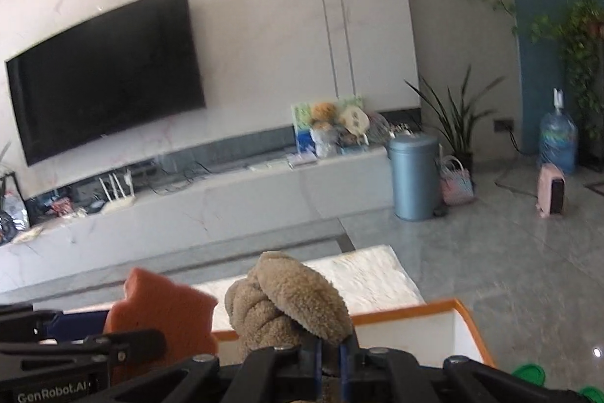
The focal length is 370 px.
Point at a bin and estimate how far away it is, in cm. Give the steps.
Pixel: (412, 156)
Edge pixels: (412, 135), (416, 220)
Size in pixels = √((416 - 412)² + (220 - 135)²) = 85 px
Physical size ≈ 39.8 cm
Distance = focal length · physical size / size in pixels = 370 · 39.8 / 85 = 173.2 cm
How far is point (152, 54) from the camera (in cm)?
148.3
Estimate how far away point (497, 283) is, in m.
1.199
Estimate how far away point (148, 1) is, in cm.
135.5
